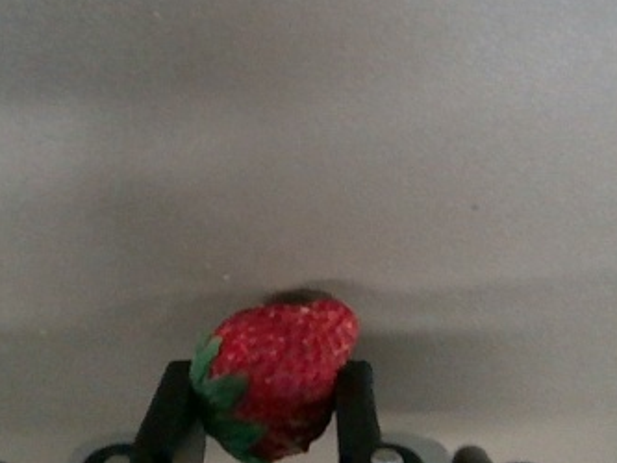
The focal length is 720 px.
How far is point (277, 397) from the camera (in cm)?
13.4
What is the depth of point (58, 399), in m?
0.161
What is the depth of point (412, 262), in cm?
15.2
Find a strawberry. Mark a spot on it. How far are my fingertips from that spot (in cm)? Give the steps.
Where the fingertips would meet: at (235, 400), depth ≈ 16.4 cm
Strawberry: at (267, 367), depth ≈ 13.4 cm
Ahead = object depth - fingertip depth = 13.4 - 16.4 = -3.0 cm
Right of the fingertips ≈ 0.8 cm
Down from the fingertips ≈ -1.7 cm
Total distance = √(ahead² + right² + down²) = √((-3.0)² + 0.8² + (-1.7)²) = 3.5 cm
